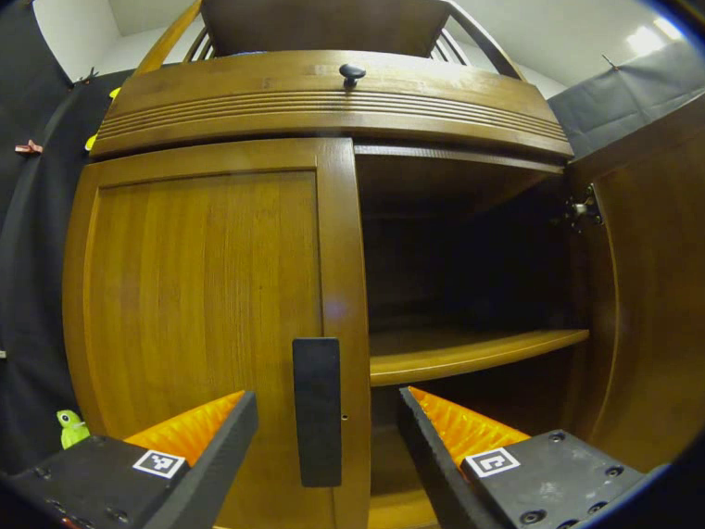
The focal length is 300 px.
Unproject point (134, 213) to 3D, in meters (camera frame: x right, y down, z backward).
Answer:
(-0.182, -0.048, -0.198)

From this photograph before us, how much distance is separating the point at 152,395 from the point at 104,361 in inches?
2.21

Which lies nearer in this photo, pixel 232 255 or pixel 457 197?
pixel 232 255

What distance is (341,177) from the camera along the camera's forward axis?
0.721 feet

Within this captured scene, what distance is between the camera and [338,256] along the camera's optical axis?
21.4 centimetres

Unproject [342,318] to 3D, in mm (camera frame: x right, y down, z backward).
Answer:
(-7, 44, -209)

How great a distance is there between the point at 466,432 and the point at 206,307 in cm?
19.2

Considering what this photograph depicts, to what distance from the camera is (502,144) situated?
0.25 m

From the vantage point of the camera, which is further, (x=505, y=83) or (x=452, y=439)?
(x=505, y=83)

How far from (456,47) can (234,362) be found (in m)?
0.81

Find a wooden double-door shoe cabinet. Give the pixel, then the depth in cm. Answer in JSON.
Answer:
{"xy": [326, 102], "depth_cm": 23.1}

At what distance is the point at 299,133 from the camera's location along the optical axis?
224mm

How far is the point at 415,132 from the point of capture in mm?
234

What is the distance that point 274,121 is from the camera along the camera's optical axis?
0.22 metres

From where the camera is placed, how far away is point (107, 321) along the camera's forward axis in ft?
0.60

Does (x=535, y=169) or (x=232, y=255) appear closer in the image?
(x=232, y=255)

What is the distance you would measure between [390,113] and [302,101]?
8.1cm

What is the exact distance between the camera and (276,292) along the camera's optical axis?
20.8 cm
